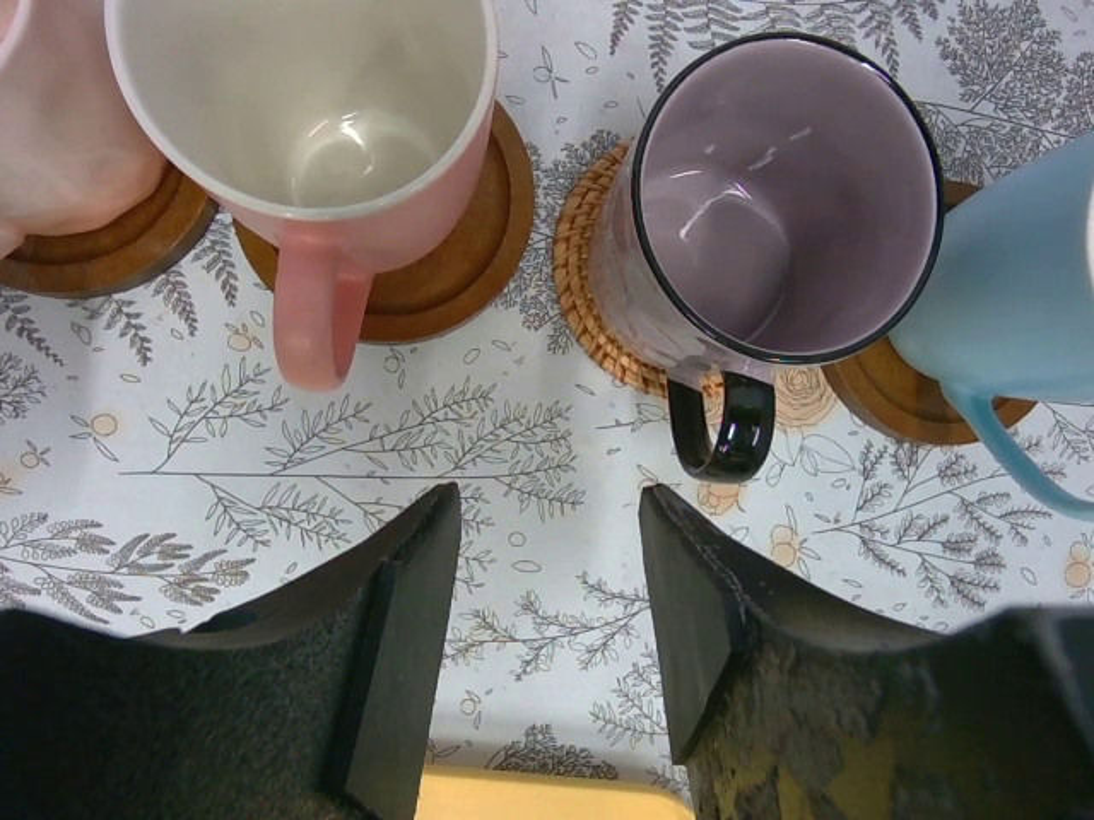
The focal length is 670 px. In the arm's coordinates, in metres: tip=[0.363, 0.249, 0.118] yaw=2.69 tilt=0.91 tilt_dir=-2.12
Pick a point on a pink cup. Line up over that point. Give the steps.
Pink cup: pixel (332, 118)
Spot straight below the gripper: (518, 476)
Error right in the picture ≈ -0.068 m
Error up in the picture ≈ 0.128 m
Picture right, in the arm's axes = (cos(yaw), sin(yaw)) = (cos(2.69), sin(2.69)) = (-0.900, 0.436)
Picture up, in the arm's axes = (-sin(yaw), cos(yaw)) = (-0.436, -0.900)
Move = error right × picture right + error up × picture up = -0.068 × (-0.900, 0.436) + 0.128 × (-0.436, -0.900) = (0.005, -0.145) m
Goal = tip + move = (0.363, 0.249) + (0.005, -0.145) = (0.368, 0.104) m
Length of the move = √(0.005² + (-0.145)²) = 0.145 m
Lined up to begin with (within 0.02 m)? 0.145 ≥ 0.02, so no
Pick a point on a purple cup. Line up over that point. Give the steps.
Purple cup: pixel (770, 231)
Spot straight below the gripper: (518, 476)
Error right in the picture ≈ 0.096 m
Error up in the picture ≈ 0.095 m
Picture right, in the arm's axes = (cos(yaw), sin(yaw)) = (cos(2.69), sin(2.69)) = (-0.900, 0.436)
Picture up, in the arm's axes = (-sin(yaw), cos(yaw)) = (-0.436, -0.900)
Move = error right × picture right + error up × picture up = 0.096 × (-0.900, 0.436) + 0.095 × (-0.436, -0.900) = (-0.128, -0.044) m
Goal = tip + move = (0.363, 0.249) + (-0.128, -0.044) = (0.235, 0.205) m
Length of the move = √((-0.128)² + (-0.044)²) = 0.135 m
Lined up to begin with (within 0.02 m)? 0.135 ≥ 0.02, so no
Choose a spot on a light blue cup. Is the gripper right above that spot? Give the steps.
Light blue cup: pixel (1000, 323)
Spot straight below the gripper: (518, 476)
Error right in the picture ≈ 0.143 m
Error up in the picture ≈ 0.049 m
Picture right, in the arm's axes = (cos(yaw), sin(yaw)) = (cos(2.69), sin(2.69)) = (-0.900, 0.436)
Picture up, in the arm's axes = (-sin(yaw), cos(yaw)) = (-0.436, -0.900)
Move = error right × picture right + error up × picture up = 0.143 × (-0.900, 0.436) + 0.049 × (-0.436, -0.900) = (-0.150, 0.018) m
Goal = tip + move = (0.363, 0.249) + (-0.150, 0.018) = (0.213, 0.267) m
Length of the move = √((-0.150)² + 0.018²) = 0.151 m
Lined up (within 0.02 m)? 0.151 ≥ 0.02, so no
